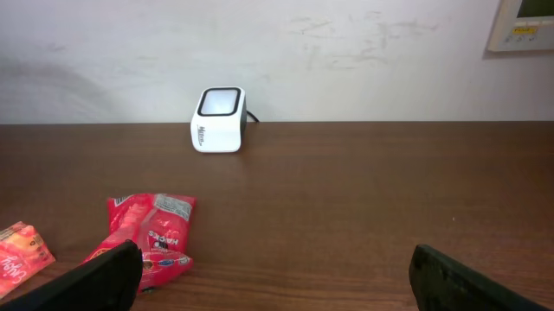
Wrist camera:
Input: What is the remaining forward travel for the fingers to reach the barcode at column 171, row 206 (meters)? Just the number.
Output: 0.206
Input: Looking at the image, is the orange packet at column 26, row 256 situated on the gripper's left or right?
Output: left
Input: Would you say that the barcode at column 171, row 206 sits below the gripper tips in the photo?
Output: No
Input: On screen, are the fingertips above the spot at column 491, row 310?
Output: Yes
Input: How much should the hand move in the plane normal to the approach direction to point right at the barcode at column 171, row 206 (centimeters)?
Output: 12.4 to the left, 12.4 down
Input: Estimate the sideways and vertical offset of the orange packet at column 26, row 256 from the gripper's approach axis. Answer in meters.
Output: 0.254 to the left, 0.141 down
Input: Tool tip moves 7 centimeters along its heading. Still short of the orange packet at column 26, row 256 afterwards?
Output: Yes
